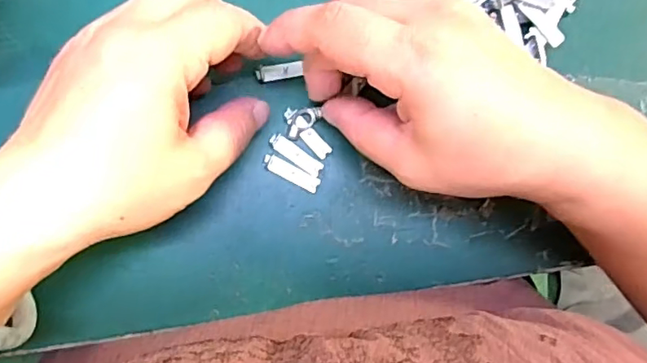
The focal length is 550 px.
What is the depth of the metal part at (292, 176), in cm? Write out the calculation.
Edges: (263, 159), (317, 188)
True span: about 2.9 cm
Span in the image = sqrt((317 - 263)^2 + (188 - 159)^2) = 61 px
Distance from the camera = focal length * true span / span in the image = 550 * 2.9 / 61 = 26.1 cm
